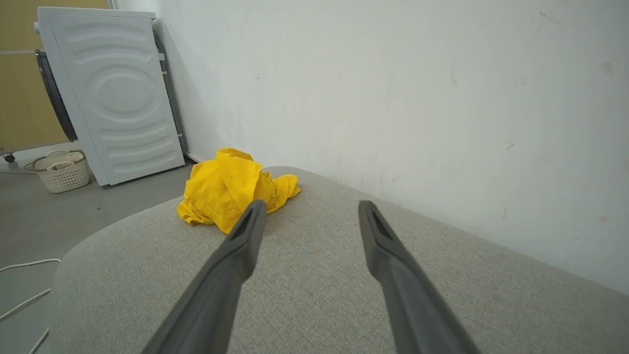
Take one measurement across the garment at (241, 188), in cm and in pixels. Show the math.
Actual span: about 11.6 cm
Edges: (223, 231), (254, 161)
Apparent span = sqrt((254 - 223)^2 + (231 - 161)^2) = 77 px
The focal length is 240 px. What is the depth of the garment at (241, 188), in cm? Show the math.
Depth = focal length * actual span / apparent span = 240 * 11.6 / 77 = 36.2 cm
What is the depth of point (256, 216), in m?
0.096
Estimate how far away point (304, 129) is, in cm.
77.2
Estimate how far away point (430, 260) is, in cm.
31.2
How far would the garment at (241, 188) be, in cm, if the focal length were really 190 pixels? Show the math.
Depth = focal length * actual span / apparent span = 190 * 11.6 / 77 = 28.6 cm
